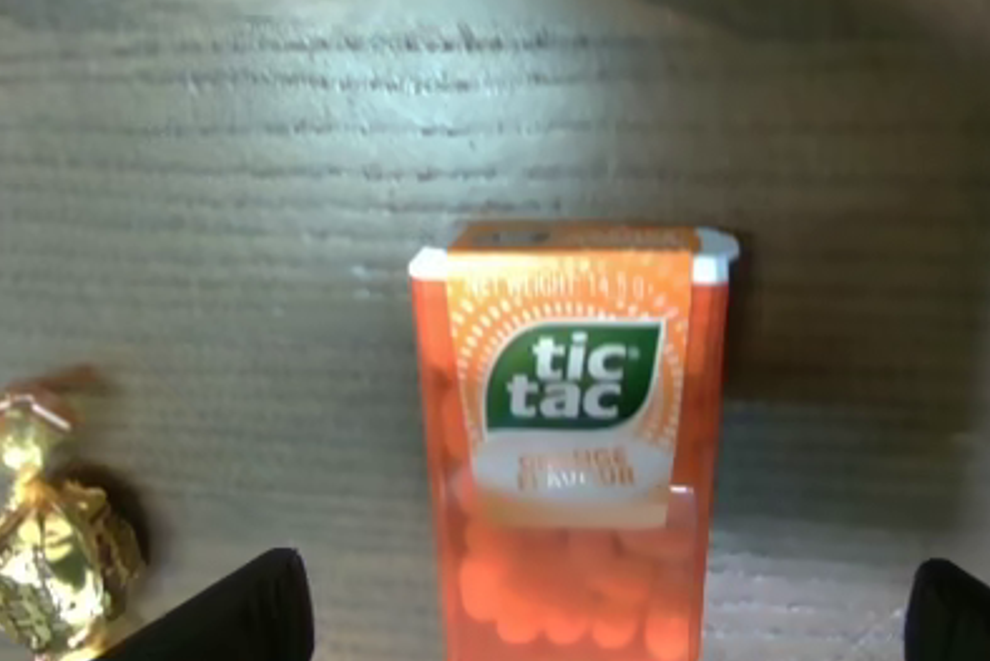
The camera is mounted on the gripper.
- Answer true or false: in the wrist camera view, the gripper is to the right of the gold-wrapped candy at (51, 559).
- true
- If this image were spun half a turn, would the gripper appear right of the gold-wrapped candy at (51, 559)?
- no
